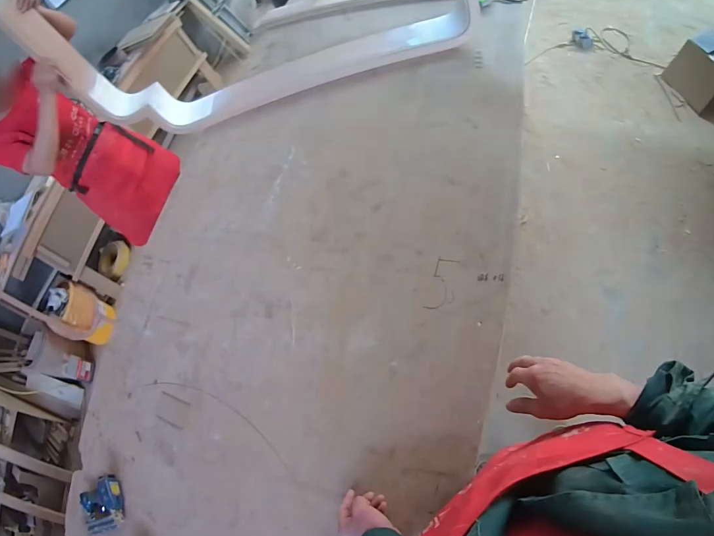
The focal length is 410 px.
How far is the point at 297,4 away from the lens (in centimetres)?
149.4

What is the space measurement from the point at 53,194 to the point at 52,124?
945 mm

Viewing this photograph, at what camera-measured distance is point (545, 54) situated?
1.924 metres

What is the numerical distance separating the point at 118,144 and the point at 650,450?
170.9 cm

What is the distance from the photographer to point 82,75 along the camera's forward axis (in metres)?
0.989

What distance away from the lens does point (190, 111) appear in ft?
4.062

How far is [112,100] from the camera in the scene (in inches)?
43.65

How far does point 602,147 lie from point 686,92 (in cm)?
74.0

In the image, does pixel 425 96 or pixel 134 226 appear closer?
pixel 425 96

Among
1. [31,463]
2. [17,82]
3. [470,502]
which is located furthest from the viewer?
[31,463]

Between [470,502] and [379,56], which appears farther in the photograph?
[379,56]

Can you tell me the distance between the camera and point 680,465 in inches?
7.40

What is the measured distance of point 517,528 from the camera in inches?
10.10

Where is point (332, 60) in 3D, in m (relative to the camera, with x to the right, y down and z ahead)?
(-0.078, -0.658, 1.172)

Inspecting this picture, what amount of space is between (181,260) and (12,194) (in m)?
1.819

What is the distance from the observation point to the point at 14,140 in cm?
92.6

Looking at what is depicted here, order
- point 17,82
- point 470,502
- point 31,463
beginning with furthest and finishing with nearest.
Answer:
point 31,463 → point 17,82 → point 470,502

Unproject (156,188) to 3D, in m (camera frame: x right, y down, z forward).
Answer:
(-0.847, -0.324, 1.538)

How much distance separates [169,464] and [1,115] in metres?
1.223

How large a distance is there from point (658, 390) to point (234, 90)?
1386 mm

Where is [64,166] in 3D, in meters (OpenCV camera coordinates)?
(-1.129, -0.372, 1.225)

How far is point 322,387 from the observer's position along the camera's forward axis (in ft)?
2.454

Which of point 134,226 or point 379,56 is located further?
point 134,226
